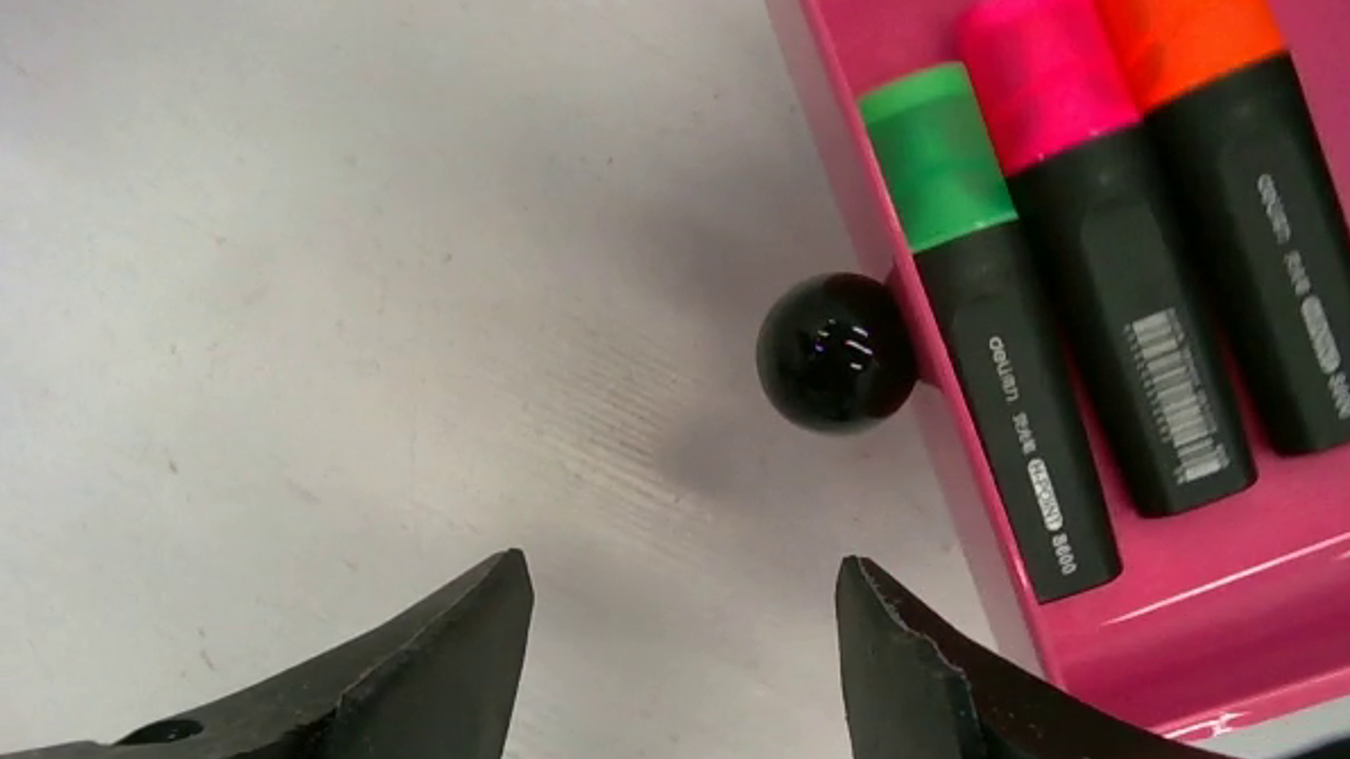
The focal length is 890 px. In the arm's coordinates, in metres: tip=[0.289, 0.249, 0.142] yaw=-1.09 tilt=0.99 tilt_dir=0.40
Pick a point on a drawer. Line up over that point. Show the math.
Drawer: pixel (1296, 569)
Going straight down, the gripper lands at: (649, 573)
Error right in the picture ~ 0.125 m
Error up in the picture ~ 0.002 m
Picture right, in the arm's axes = (cos(yaw), sin(yaw)) = (cos(-1.09), sin(-1.09)) = (0.462, -0.887)
Picture up, in the arm's axes = (-sin(yaw), cos(yaw)) = (0.887, 0.462)
Move = error right * picture right + error up * picture up = 0.125 * (0.462, -0.887) + 0.002 * (0.887, 0.462) = (0.060, -0.110) m
Goal = tip + move = (0.289, 0.249) + (0.060, -0.110) = (0.349, 0.139) m
Length of the move = sqrt(0.060**2 + (-0.110)**2) = 0.125 m
Lined up to begin with (within 0.02 m)? 0.125 >= 0.02, so no
